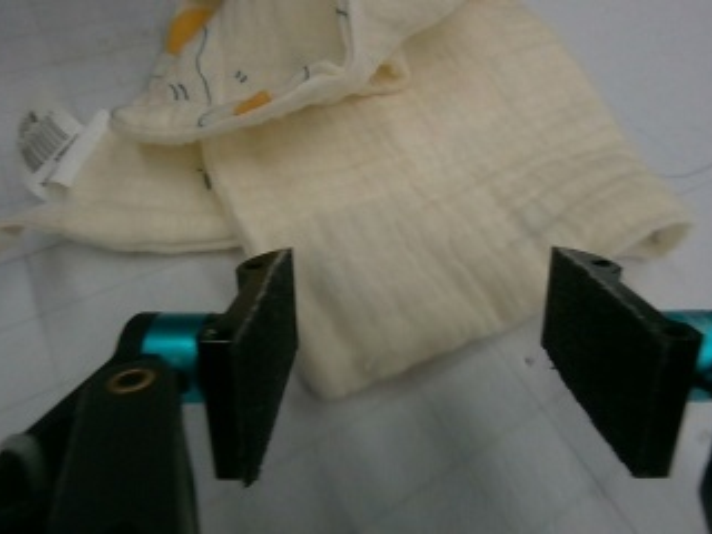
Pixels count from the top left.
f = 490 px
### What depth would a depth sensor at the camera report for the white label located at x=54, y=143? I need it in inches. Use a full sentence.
The estimated depth of the white label located at x=54, y=143 from the camera is 6.0 inches.

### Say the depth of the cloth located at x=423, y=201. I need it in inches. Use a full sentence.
From the viewpoint of this photo, the cloth located at x=423, y=201 is 5.3 inches away.

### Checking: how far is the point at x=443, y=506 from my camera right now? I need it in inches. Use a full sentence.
The point at x=443, y=506 sits 4.1 inches from the camera.

